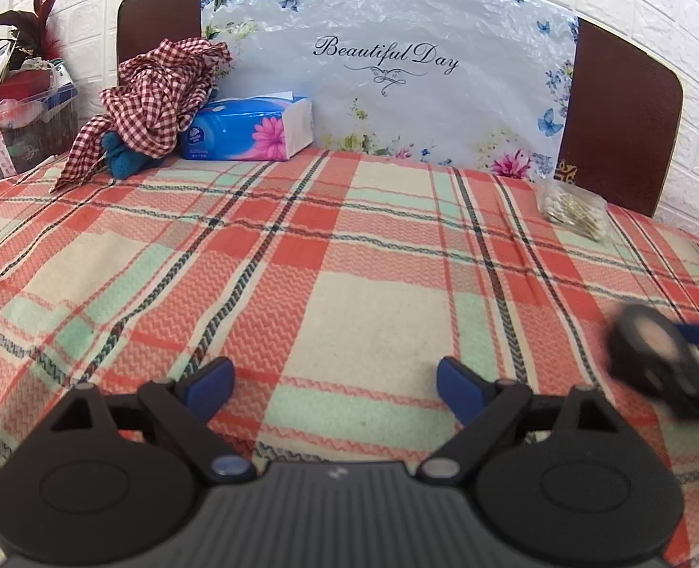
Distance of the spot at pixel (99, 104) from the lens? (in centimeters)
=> Roughly 43.3 centimeters.
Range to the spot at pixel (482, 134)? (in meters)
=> I'd estimate 0.399 meters.
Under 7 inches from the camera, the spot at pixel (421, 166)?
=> No.
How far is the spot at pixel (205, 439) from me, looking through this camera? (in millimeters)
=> Somewhere near 66 millimeters.
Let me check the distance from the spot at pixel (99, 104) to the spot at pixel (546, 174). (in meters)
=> I'd say 0.702 meters.
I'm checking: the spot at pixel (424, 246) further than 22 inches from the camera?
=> No.
